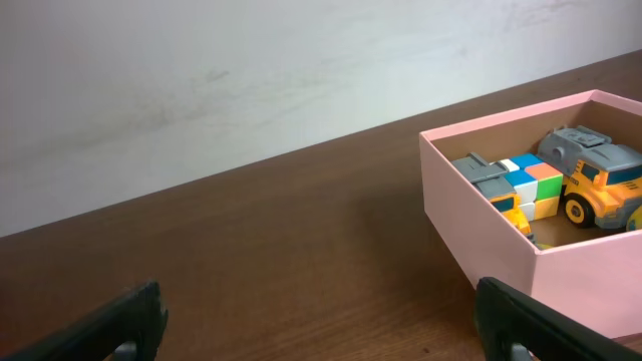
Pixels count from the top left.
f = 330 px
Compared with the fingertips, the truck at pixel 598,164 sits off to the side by two hundred forty-five millimetres to the right.
